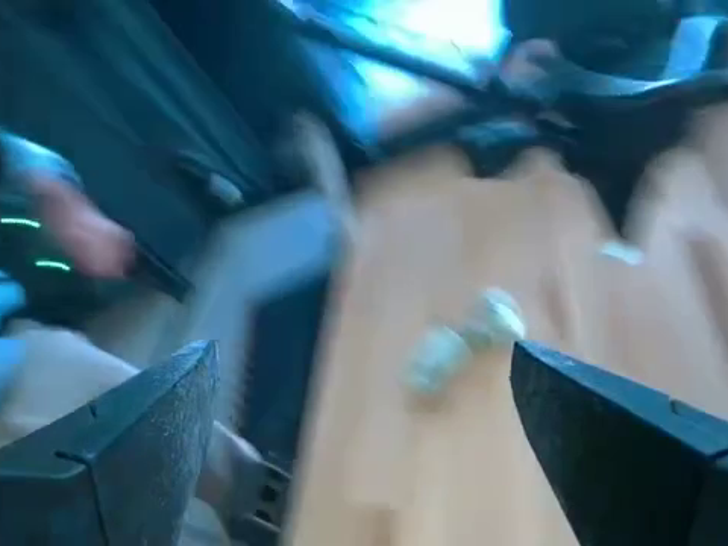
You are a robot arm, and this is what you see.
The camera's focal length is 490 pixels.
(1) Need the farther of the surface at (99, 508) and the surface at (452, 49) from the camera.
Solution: the surface at (452, 49)
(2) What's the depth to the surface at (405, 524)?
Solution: approx. 0.342 m
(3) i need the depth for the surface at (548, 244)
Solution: approx. 0.424 m
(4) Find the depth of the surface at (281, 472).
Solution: approx. 0.411 m
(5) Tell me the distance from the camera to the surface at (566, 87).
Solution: approx. 0.277 m
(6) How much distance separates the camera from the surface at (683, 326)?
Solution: approx. 0.337 m
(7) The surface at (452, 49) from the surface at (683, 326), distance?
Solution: approx. 0.373 m
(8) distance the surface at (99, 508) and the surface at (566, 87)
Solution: approx. 0.292 m
